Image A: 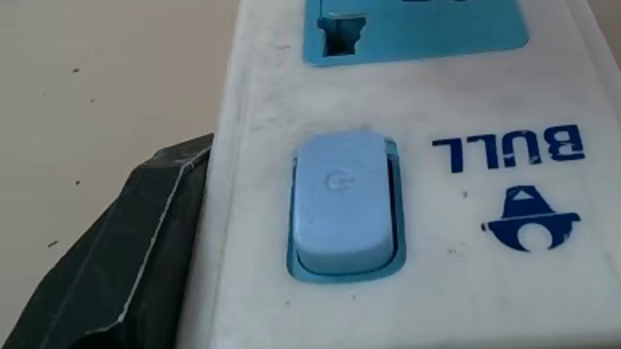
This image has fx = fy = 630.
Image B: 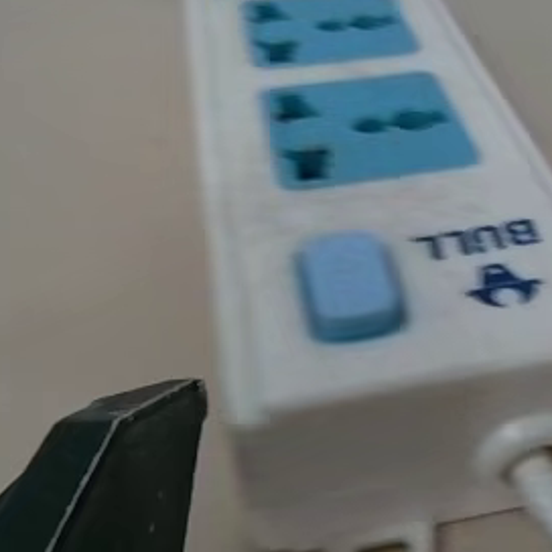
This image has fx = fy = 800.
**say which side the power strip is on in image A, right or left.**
right

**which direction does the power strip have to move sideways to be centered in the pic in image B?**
left

